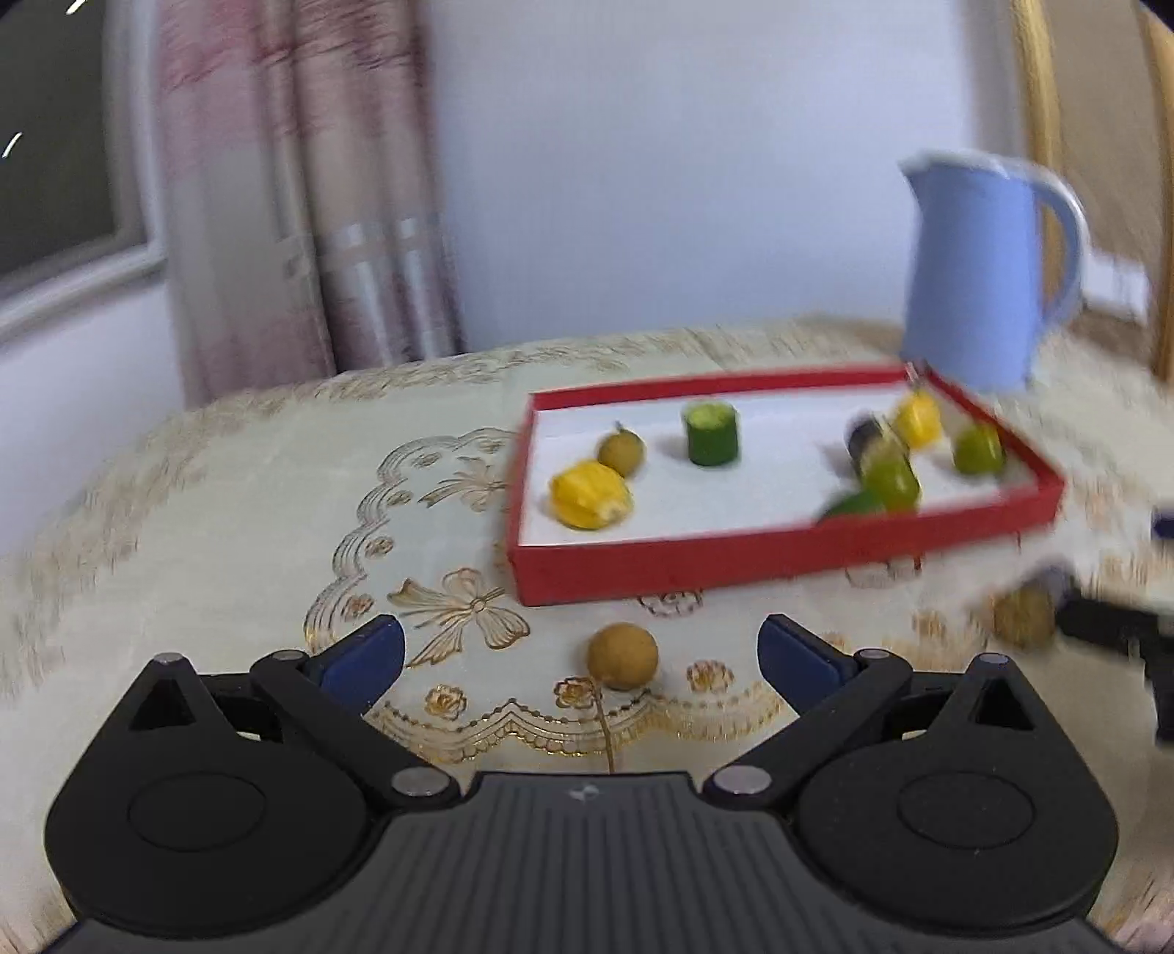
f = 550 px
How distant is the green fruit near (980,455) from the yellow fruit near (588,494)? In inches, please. 10
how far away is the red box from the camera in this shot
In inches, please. 9
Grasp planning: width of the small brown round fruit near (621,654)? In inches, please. 1
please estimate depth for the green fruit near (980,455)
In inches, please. 11
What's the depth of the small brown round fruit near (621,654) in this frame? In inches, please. 8
